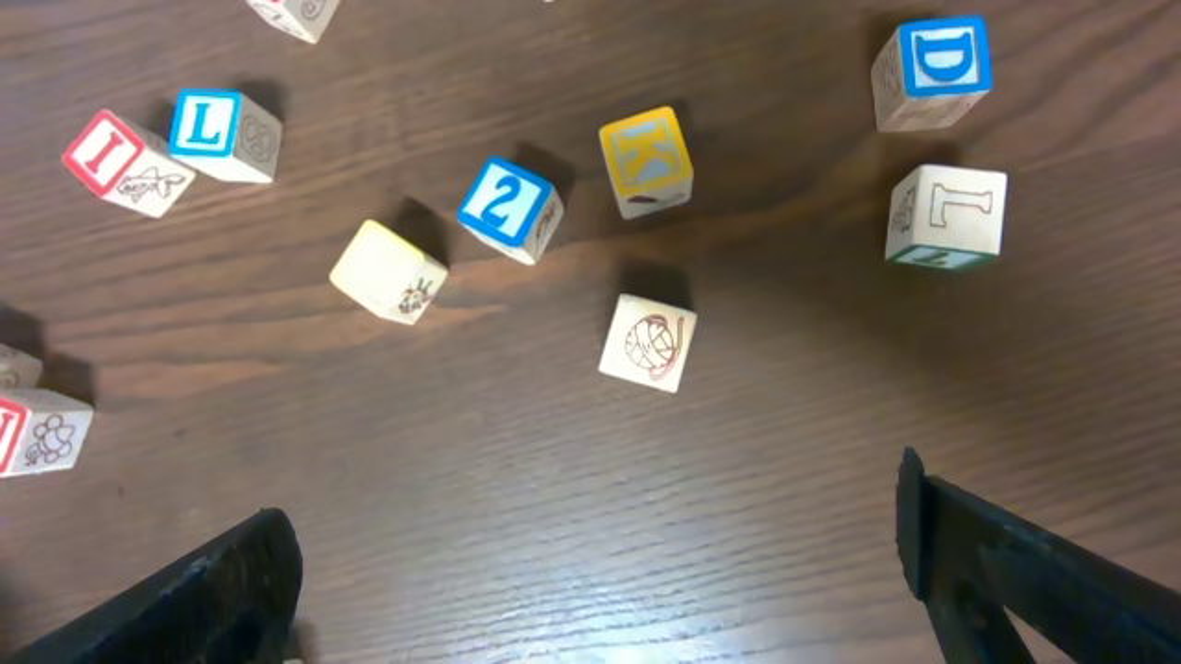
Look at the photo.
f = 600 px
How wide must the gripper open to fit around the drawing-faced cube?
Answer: around 3.1 cm
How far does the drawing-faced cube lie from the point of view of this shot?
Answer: around 22.2 cm
